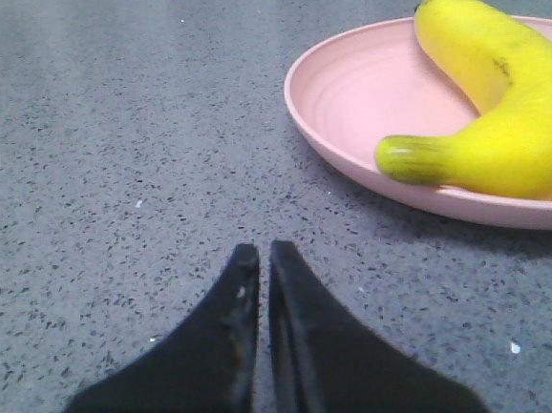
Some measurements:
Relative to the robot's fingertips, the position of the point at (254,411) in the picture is lower.
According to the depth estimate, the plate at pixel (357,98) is 28.6 centimetres from the camera.
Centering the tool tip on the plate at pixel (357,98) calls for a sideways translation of 6.1 centimetres right.
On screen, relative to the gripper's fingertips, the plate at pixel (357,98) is higher.
